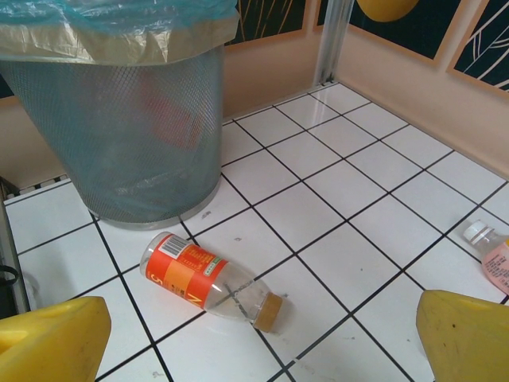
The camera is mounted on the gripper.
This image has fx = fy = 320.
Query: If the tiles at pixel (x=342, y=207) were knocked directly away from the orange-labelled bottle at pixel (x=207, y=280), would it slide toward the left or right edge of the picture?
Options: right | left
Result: right
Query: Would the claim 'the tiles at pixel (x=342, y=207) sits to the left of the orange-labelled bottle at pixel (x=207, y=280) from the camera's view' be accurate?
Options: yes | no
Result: no
